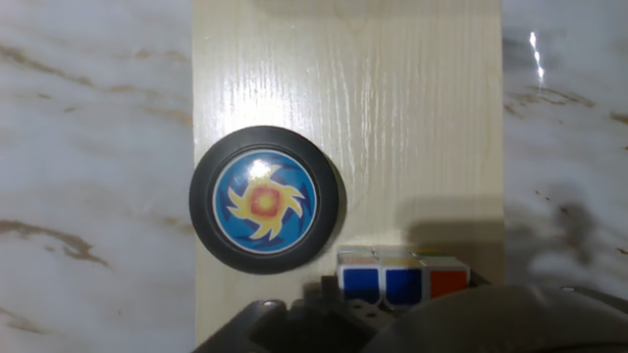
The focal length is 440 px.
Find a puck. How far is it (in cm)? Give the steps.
Pixel: (265, 201)
Edge pixels: (189, 200), (339, 200)
Apparent size = 339 − 189 = 150 px
True size ≈ 7.3 cm
Depth = focal length × true size ÷ apparent size = 440 × 7.3 ÷ 150 = 21.4 cm
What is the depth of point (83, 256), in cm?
37.5
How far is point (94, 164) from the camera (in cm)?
37.5
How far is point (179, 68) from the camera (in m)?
0.38
